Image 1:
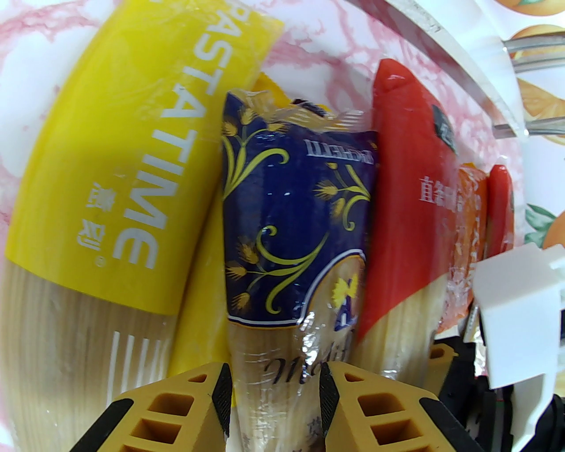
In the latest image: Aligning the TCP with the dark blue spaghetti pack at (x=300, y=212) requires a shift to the right.
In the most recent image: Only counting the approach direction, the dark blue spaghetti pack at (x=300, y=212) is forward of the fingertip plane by 2.6 centimeters.
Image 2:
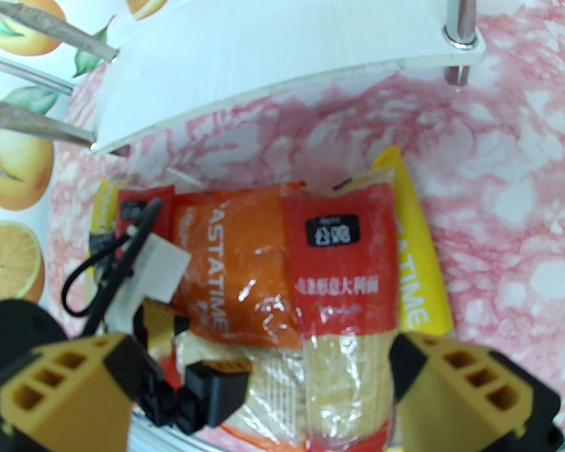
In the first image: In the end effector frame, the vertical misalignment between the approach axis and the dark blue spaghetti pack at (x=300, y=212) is 4.3 centimeters up.
